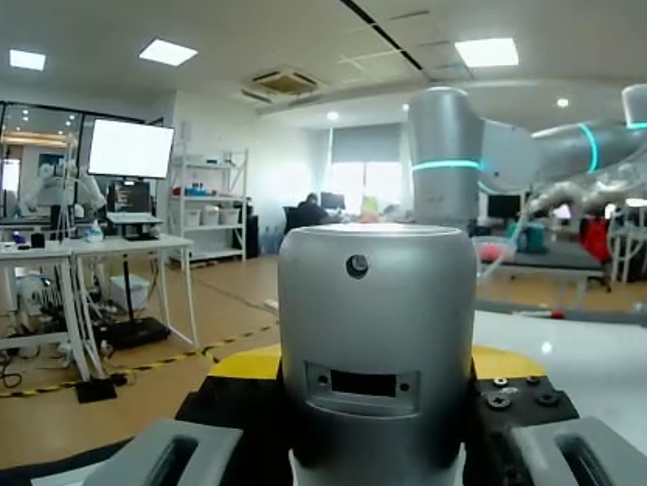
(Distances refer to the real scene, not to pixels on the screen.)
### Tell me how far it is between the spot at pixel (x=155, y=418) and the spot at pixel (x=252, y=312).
about 1.65 meters

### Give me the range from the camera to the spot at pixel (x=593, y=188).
about 1.21 meters

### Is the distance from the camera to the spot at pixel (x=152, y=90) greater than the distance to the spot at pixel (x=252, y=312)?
yep

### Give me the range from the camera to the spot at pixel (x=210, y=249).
about 4.98 meters

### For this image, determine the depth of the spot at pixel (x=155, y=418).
about 1.27 meters

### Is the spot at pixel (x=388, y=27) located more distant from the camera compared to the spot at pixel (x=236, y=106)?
nope

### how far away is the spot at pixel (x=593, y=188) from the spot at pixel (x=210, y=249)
about 4.90 meters

